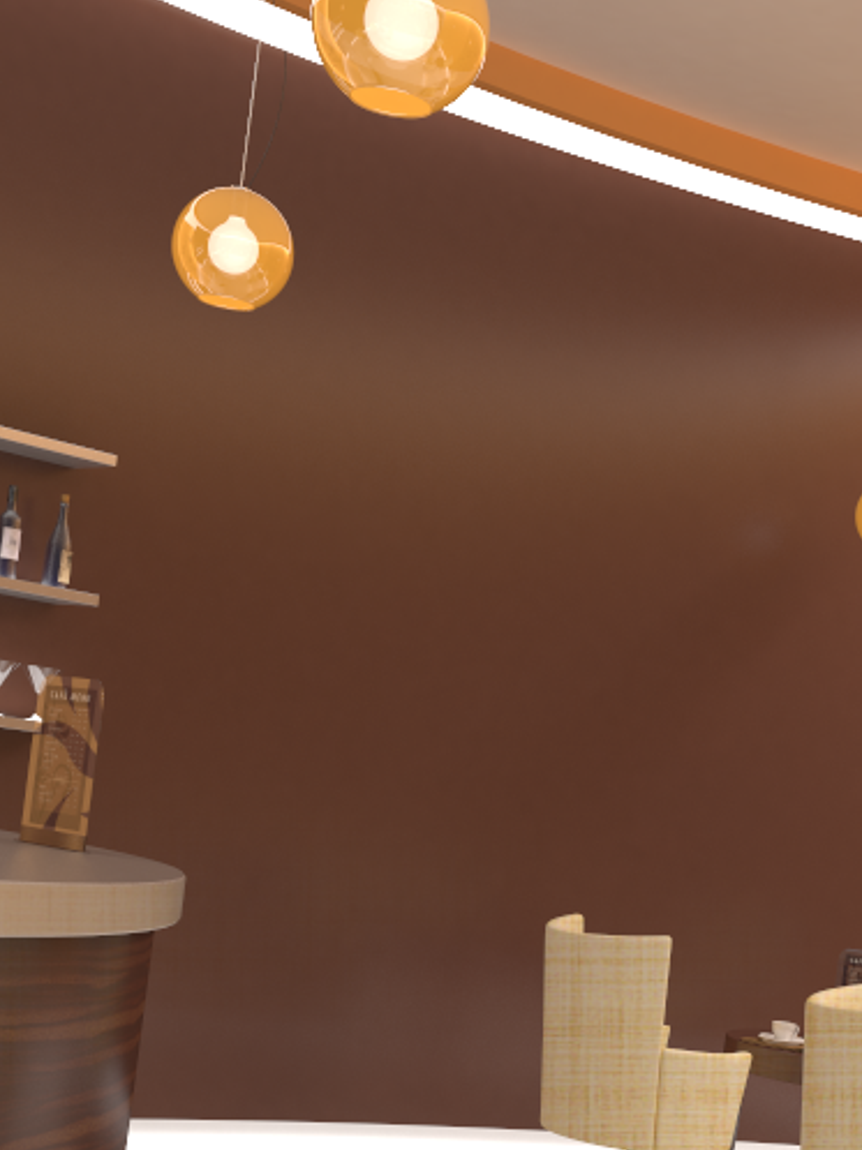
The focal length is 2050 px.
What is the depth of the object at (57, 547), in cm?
651.9
